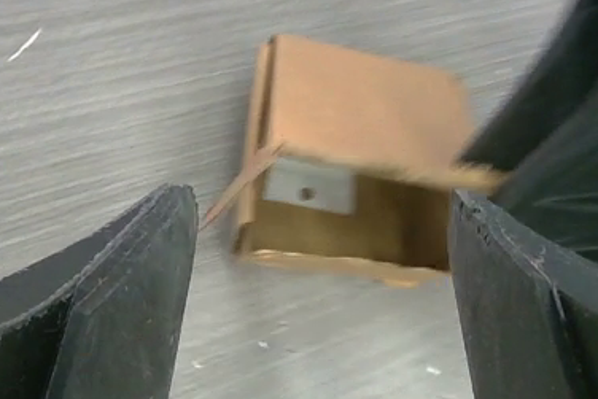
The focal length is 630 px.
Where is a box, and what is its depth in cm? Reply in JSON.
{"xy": [357, 135], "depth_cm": 27.4}
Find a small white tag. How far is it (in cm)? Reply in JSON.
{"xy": [299, 183], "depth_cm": 35.3}
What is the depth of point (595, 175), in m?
0.19
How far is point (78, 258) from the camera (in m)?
0.10
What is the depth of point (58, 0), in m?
0.37
